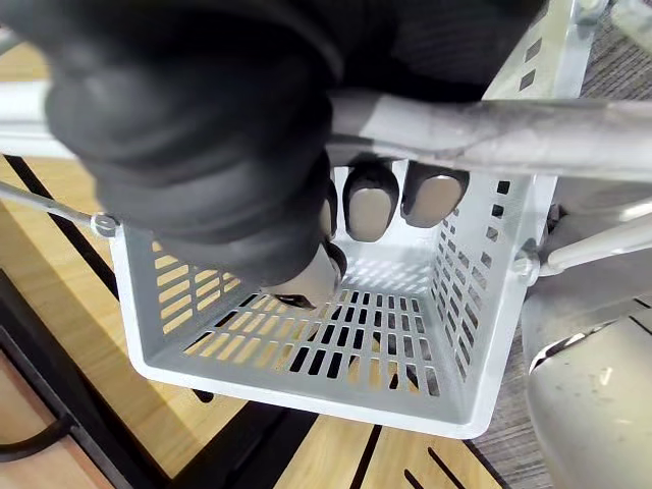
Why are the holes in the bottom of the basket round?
They aren't round; they're elongated slots.
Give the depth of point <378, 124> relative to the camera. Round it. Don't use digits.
Seven centimetres.
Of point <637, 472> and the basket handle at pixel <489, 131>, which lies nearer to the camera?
The basket handle at pixel <489, 131>.
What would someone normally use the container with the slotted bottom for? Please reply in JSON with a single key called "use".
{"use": "holding and carrying items"}
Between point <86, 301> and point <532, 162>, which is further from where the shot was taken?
Point <86, 301>.
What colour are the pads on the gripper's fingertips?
Beige or greyish tan
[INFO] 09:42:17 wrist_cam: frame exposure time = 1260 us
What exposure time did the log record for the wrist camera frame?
The log recorded an exposure time of 1260 us.
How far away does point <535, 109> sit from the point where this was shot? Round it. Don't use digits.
Six centimetres.
